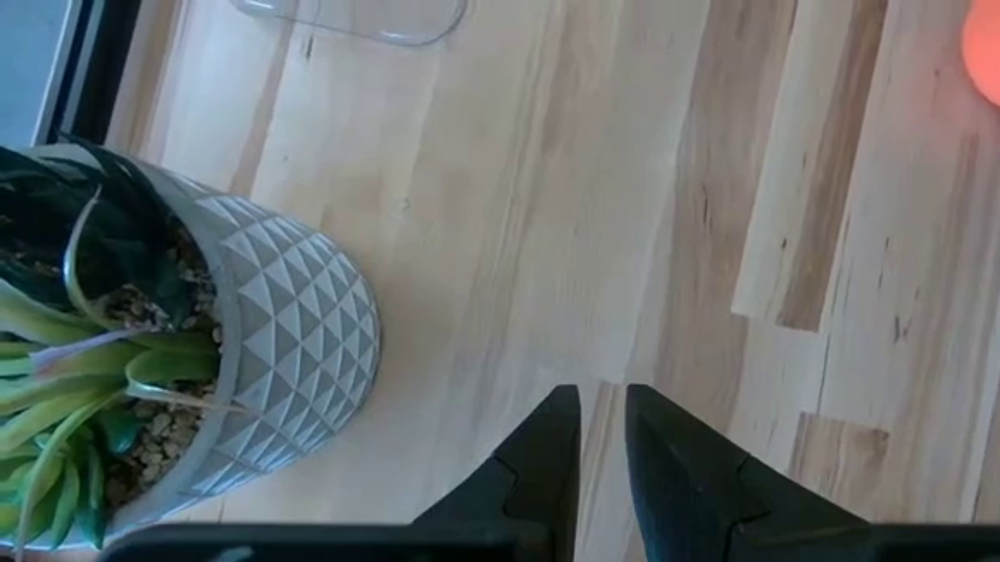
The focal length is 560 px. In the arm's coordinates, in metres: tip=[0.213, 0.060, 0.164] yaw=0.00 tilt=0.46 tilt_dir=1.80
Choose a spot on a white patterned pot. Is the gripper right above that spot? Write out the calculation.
White patterned pot: at (307, 345)
Spot straight below the gripper: (616, 386)
Offset right in the image ≈ -0.117 m
Offset up in the image ≈ 0.018 m
Image right, in the arm's axes = (cos(yaw), sin(yaw)) = (cos(0.00), sin(0.00)) = (1.000, 0.000)
Image up, in the arm's axes = (-sin(yaw), cos(yaw)) = (0.000, 1.000)
Move = offset right * image right + offset up * image up = -0.117 * (1.000, 0.000) + 0.018 * (0.000, 1.000) = (-0.117, 0.018) m
Goal = tip + move = (0.213, 0.060) + (-0.117, 0.018) = (0.096, 0.078) m
Length of the move = sqrt((-0.117)^2 + 0.018^2) = 0.118 m
Lined up (within 0.02 m)? 0.118 >= 0.02, so no
